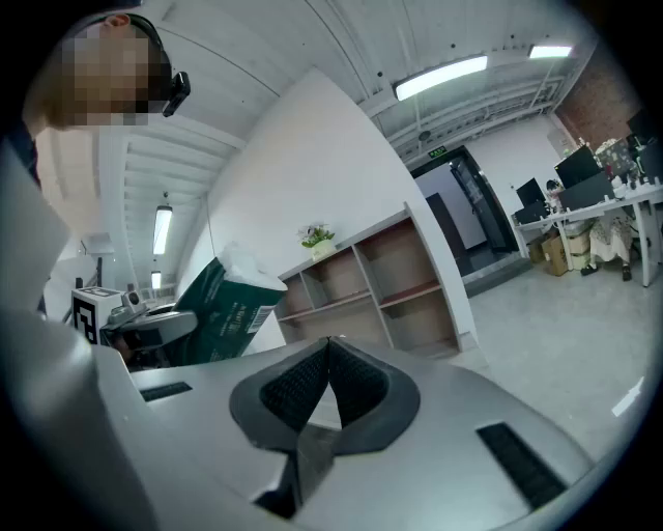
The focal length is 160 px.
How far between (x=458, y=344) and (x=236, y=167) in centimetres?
214.6

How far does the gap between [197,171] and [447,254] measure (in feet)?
8.327

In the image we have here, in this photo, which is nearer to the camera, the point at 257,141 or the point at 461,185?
the point at 257,141

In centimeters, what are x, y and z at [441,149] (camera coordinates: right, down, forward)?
(207.0, -213.3, 220.3)

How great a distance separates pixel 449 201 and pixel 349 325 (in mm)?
3461

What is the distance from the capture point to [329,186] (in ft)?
2.680

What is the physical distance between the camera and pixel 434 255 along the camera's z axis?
0.592 meters

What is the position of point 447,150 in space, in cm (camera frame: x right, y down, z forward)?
(218.8, -213.3, 219.3)

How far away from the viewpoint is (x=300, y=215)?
92.6cm

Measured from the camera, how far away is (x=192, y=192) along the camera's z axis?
63.84 inches

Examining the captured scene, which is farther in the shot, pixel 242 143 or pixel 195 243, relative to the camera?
pixel 195 243

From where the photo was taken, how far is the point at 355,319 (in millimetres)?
776

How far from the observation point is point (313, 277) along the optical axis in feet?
2.746

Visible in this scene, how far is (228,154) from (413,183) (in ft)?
6.602

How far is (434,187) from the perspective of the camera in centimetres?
283.4

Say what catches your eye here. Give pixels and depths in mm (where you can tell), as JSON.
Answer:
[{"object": "pack", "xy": [223, 309]}, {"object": "shelf", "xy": [377, 286], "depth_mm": 666}]

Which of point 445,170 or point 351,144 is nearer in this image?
point 351,144

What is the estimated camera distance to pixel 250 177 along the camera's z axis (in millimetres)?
1198
